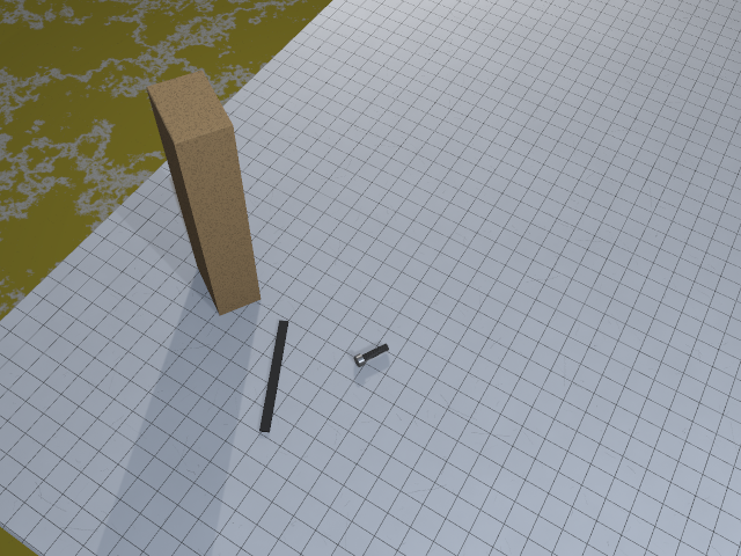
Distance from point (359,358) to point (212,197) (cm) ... 22.0 cm
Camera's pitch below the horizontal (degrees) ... 57 degrees
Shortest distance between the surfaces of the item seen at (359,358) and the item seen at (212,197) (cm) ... 11.9 cm
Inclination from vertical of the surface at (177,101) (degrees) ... 90 degrees
